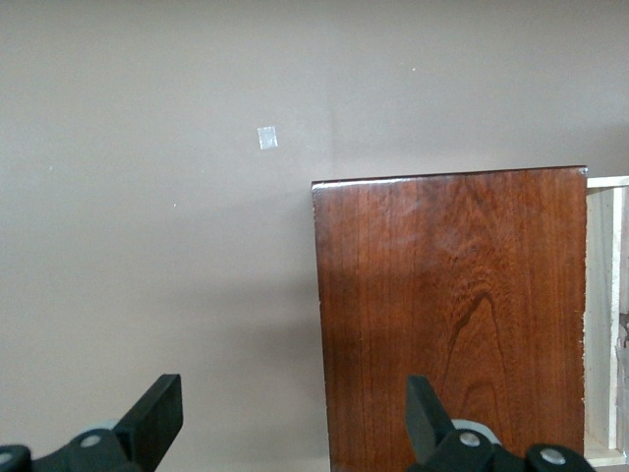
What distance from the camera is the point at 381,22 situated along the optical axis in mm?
532

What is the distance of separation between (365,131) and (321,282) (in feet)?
0.920

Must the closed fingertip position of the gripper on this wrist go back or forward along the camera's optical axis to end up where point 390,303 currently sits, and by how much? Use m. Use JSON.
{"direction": "forward", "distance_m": 0.196}

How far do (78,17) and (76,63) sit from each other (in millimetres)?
62

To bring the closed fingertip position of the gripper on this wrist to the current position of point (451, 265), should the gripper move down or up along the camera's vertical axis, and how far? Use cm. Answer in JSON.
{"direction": "up", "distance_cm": 3.8}

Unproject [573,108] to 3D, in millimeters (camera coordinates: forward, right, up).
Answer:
(548, 371, 191)

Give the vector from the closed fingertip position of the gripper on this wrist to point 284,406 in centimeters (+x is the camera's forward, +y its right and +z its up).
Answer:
(42.4, -4.1, -19.6)

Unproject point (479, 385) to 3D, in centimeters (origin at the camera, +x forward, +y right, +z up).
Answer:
(37.1, 15.8, -14.3)

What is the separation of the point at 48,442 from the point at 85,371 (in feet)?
0.432

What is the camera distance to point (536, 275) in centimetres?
36.0

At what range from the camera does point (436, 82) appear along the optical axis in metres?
0.541

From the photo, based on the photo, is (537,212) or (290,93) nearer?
(537,212)

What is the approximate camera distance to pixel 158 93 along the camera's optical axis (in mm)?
537

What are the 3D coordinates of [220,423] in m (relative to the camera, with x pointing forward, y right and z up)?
(0.590, -0.151, -0.285)

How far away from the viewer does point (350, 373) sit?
1.203ft

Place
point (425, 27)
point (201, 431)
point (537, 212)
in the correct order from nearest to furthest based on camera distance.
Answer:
point (537, 212) → point (425, 27) → point (201, 431)

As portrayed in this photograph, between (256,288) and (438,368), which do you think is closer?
(438,368)

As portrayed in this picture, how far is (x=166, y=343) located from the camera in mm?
575

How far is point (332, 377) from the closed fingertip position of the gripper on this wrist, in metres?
0.216

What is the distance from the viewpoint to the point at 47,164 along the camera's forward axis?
54.5 centimetres

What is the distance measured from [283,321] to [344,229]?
26.9cm

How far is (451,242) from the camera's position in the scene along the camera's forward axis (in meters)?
0.356

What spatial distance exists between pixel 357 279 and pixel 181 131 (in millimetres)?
354

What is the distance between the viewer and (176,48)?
0.531 metres

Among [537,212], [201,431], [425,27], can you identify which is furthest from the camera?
[201,431]

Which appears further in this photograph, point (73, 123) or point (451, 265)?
point (73, 123)

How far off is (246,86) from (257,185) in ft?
0.461
